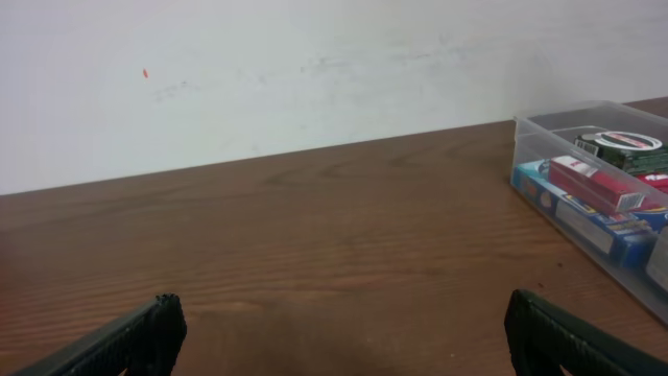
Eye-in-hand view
Measured at the fingertips, my distance to the blue printed package at (618, 234) is 0.332 meters.
Aligning the TCP with the red box at (586, 182) requires a shift to the right.
The fingertips would draw level with the red box at (586, 182) after a forward move of 0.241 meters.
